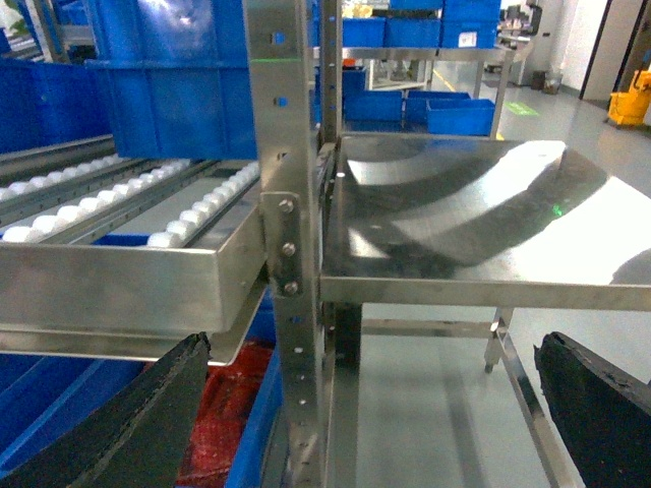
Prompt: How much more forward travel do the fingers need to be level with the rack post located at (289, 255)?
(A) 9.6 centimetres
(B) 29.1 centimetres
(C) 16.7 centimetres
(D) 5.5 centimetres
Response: B

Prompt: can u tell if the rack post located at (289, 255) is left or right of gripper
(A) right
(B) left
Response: B

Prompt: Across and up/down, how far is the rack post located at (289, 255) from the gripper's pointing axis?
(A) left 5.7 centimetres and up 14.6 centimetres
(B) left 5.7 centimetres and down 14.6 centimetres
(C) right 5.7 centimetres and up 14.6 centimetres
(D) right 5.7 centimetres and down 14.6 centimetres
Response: B

